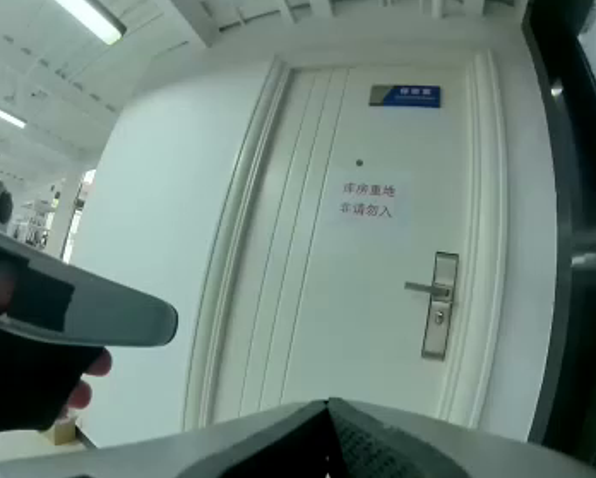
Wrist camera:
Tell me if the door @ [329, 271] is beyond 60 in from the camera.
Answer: No.
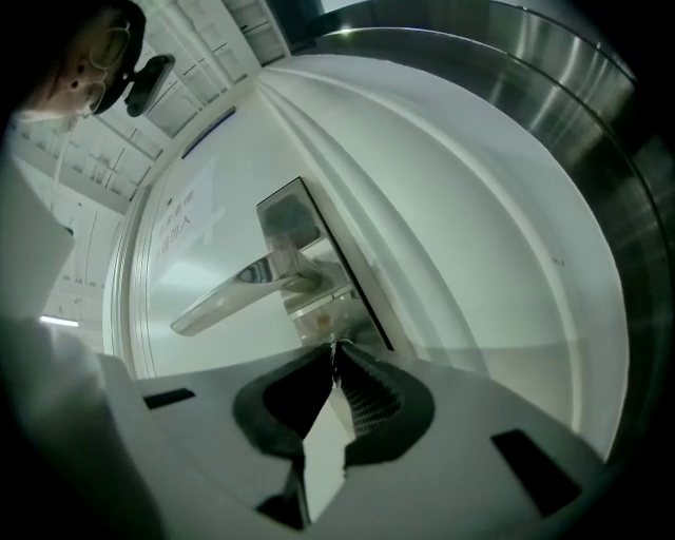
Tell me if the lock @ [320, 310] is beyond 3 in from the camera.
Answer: Yes.
